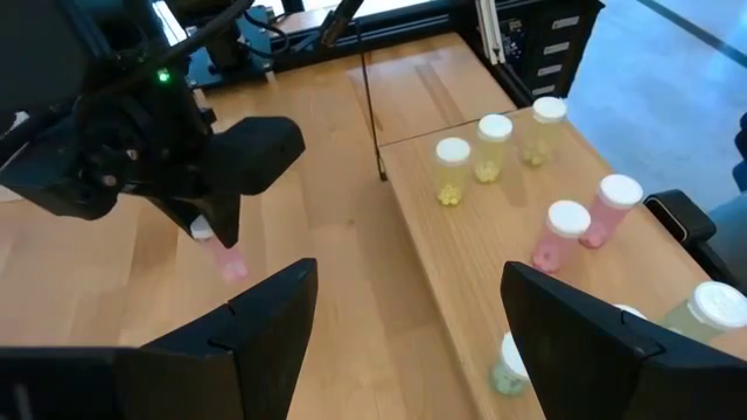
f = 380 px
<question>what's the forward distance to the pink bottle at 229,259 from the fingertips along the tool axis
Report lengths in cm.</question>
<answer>approx. 20.5 cm</answer>
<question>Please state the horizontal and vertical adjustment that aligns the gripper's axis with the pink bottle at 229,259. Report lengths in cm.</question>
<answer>left 14.2 cm; down 9.8 cm</answer>
